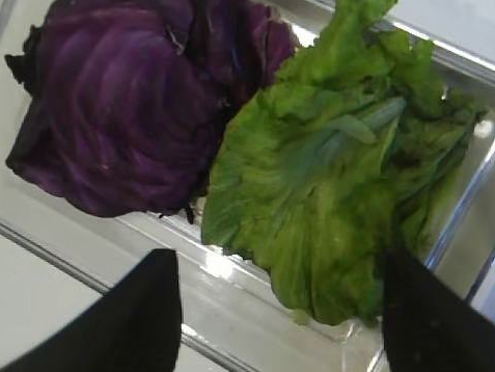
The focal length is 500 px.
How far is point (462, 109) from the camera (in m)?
0.174
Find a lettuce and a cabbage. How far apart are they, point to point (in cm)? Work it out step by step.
Lettuce: pixel (337, 171), depth: about 19.1 cm
Cabbage: pixel (119, 87), depth: about 19.4 cm
Gap in the image plane: about 8.9 cm
Depth gap = 19.4 - 19.1 = 0.3 cm
Total distance = sqrt(gap in the image plane^2 + depth gap^2) = sqrt(8.9^2 + 0.3^2) = 8.9 cm
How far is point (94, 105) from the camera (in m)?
0.197
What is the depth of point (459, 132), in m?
0.173
